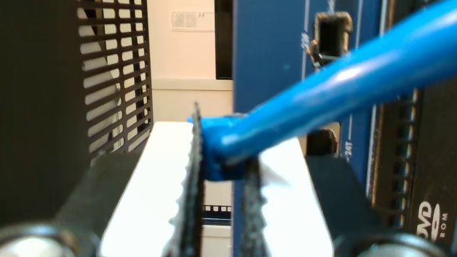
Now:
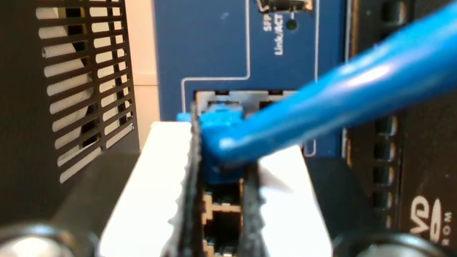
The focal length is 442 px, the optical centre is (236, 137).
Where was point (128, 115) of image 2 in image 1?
[146, 122]
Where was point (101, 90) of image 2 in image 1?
[126, 99]
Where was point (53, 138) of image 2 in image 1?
[88, 143]
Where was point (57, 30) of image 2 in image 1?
[94, 46]
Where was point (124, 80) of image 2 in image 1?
[144, 90]
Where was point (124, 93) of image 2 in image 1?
[144, 102]
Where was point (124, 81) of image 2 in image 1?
[144, 90]
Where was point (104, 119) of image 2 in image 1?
[127, 126]
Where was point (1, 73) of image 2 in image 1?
[51, 85]
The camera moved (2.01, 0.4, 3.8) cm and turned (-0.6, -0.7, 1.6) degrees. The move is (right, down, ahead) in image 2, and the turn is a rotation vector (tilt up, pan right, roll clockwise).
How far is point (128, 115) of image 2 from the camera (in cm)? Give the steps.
In image 1: (146, 122)
Lens distortion: small
Corrected for the turn = (146, 122) rotated by (0.6, 0.7, -1.6) degrees = (151, 120)
Shift in x = 151 - 128 = 23 px
Pixels from centre = 151 - 236 = -85 px
Depth = (focal length × move right - pixels from centre × move ahead) / shift = (442 × 2.01 - (-85) × 3.8) / 23 = (888.42 - (-323)) / 23 = 1211.42 / 23 = 52.7 cm
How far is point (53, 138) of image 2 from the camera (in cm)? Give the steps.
In image 1: (88, 143)
Lens distortion: small
Corrected for the turn = (88, 143) rotated by (0.6, 0.7, -1.6) degrees = (94, 142)
Shift in x = 94 - 53 = 41 px
Pixels from centre = 94 - 236 = -142 px
Depth = (focal length × move right - pixels from centre × move ahead) / shift = (442 × 2.01 - (-142) × 3.8) / 41 = (888.42 - (-539.6)) / 41 = 1428.02 / 41 = 34.8 cm
